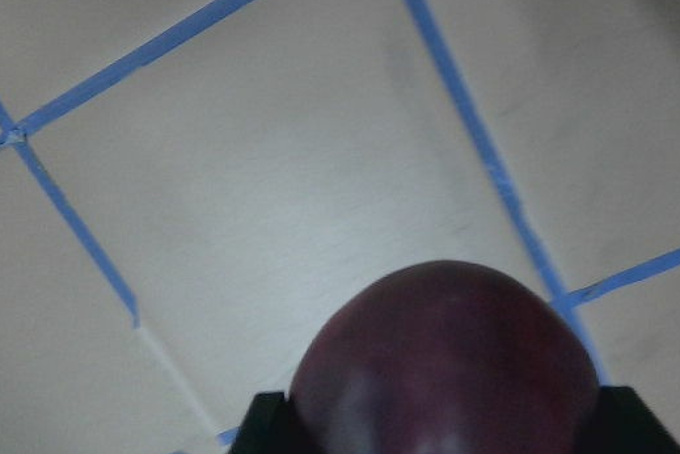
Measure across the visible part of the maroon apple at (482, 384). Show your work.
Real size ≈ 7.3 cm
Endpoints: (292, 384), (598, 384)
Size in pixels = 598 - 292 = 306 px
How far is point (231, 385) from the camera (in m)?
0.401
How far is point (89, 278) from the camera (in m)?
0.384
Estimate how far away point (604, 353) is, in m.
0.367
